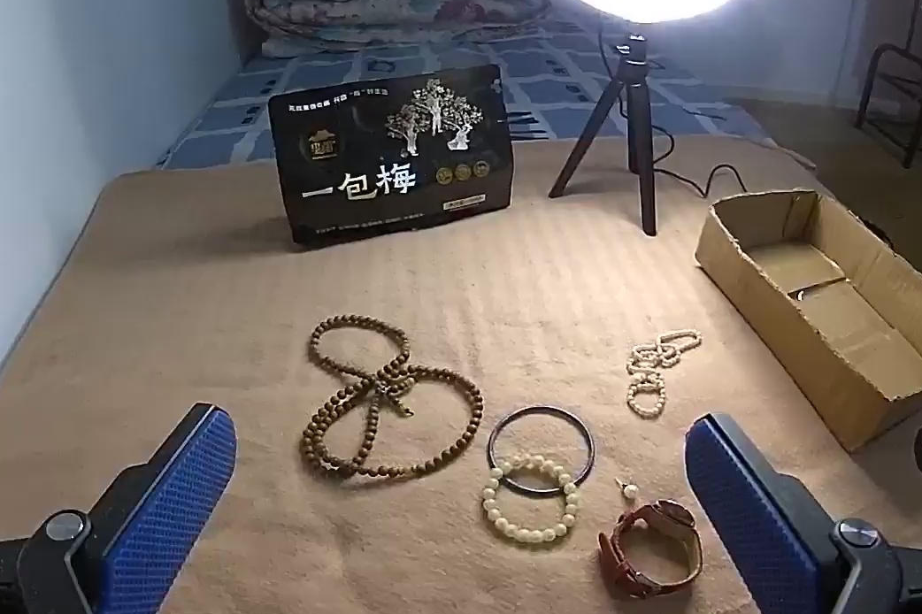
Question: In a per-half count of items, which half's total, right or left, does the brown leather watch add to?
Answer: Right.

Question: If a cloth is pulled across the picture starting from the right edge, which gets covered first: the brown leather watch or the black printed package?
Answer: The brown leather watch.

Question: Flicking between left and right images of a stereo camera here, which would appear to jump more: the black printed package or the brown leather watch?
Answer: The brown leather watch.

